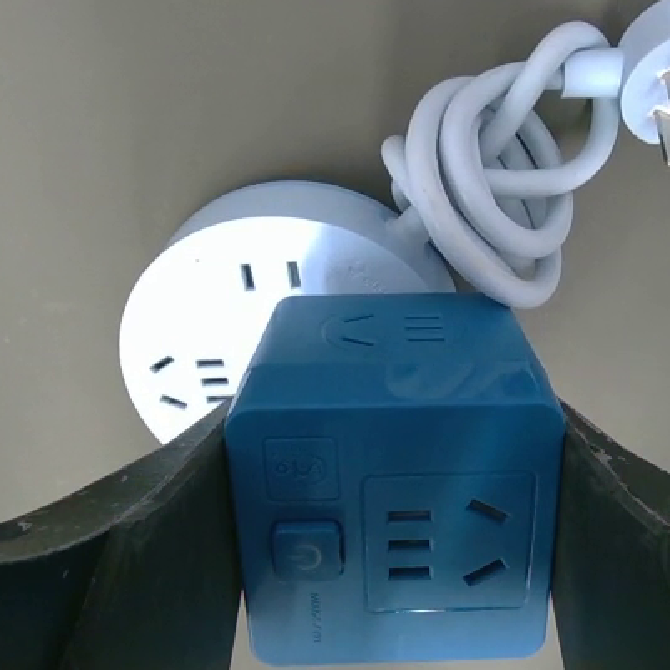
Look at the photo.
Q1. How wide is the blue cube socket adapter at [395, 421], for grasping purposes, in centimeters? No need to be exact. Say it as you would aloud.
A1. Six centimetres

